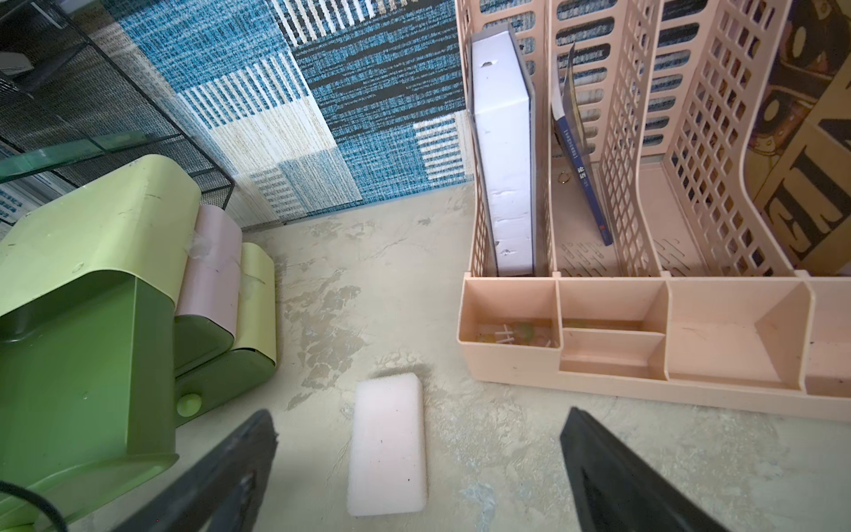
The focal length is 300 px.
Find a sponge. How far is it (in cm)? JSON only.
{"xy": [388, 431], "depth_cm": 29.6}
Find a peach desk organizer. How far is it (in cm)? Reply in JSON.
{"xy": [684, 314], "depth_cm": 26.4}
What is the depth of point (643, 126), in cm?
28.0
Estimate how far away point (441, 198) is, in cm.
52.7
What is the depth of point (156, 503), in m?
0.062
